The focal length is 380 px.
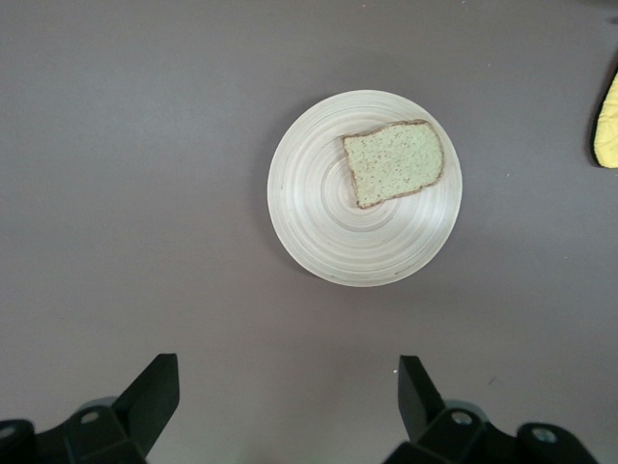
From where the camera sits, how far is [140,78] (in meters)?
0.559

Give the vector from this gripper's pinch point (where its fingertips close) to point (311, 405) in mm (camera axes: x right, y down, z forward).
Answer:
(9, 245, 513)

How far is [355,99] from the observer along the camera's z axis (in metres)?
0.553

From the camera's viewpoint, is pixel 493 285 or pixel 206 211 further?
pixel 493 285

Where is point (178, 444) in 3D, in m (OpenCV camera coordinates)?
(-0.242, 0.376, 0.671)

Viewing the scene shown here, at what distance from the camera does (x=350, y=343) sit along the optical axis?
66.3cm

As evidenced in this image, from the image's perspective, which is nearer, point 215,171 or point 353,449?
point 215,171

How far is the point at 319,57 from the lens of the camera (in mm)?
576

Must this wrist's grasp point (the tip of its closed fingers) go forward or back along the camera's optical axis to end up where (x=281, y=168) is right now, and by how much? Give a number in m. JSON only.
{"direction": "forward", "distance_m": 0.405}

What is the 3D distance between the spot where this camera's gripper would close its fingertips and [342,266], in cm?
44.5

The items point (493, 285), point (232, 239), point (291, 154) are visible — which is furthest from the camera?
point (493, 285)

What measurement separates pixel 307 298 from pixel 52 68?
52.5cm

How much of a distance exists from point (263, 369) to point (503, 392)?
455 mm

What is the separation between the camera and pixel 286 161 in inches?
22.43

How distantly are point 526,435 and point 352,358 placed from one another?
0.596 m

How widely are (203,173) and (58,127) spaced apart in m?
0.225

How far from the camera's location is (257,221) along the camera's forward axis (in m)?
0.615

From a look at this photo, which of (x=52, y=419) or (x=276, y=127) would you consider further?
(x=52, y=419)

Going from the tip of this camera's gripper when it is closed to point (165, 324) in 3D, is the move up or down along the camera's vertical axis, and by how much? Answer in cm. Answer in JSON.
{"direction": "down", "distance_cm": 8.7}

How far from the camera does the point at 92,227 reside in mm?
593

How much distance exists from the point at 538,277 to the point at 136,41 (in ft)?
2.519

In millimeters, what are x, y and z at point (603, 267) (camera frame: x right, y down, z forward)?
(529, 56, 672)

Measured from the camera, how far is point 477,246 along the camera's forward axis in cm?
64.9

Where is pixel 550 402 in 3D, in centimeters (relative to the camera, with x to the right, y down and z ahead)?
(46.0, 32.0, 71.4)

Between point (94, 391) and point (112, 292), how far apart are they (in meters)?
0.185

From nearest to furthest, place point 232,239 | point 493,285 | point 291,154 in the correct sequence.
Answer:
point 291,154, point 232,239, point 493,285

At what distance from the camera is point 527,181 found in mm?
634
